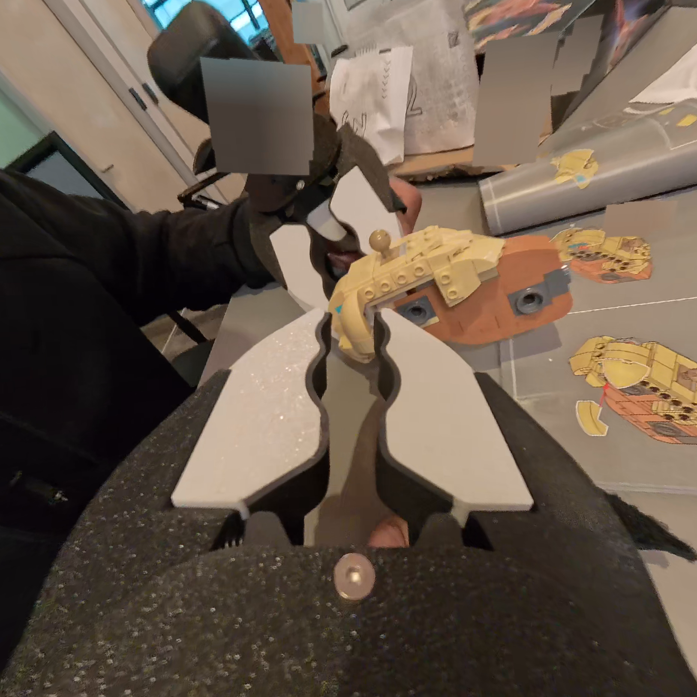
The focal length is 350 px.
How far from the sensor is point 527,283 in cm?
15.0

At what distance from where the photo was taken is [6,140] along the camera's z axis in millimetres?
1854

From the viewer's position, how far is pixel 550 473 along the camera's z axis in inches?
2.73

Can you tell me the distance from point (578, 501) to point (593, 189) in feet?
0.748

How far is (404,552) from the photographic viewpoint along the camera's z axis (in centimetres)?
5.4

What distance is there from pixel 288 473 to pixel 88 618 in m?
0.034

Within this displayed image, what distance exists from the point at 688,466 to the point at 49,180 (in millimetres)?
1010

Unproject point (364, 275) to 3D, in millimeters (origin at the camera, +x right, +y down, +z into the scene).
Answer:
(8, -35, 159)

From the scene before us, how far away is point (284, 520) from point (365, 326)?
91 mm

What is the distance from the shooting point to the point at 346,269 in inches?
10.74

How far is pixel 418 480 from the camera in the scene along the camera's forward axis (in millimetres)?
68

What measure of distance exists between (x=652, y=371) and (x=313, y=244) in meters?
0.185

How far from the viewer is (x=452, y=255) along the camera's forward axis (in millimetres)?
141

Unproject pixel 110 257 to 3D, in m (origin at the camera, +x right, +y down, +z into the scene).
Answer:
(-0.236, -0.092, 0.345)

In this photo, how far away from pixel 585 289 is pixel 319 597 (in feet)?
0.709

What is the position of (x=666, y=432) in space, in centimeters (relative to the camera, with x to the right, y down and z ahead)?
(12.9, 3.3, 13.9)

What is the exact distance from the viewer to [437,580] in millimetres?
50

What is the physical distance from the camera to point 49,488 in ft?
0.761
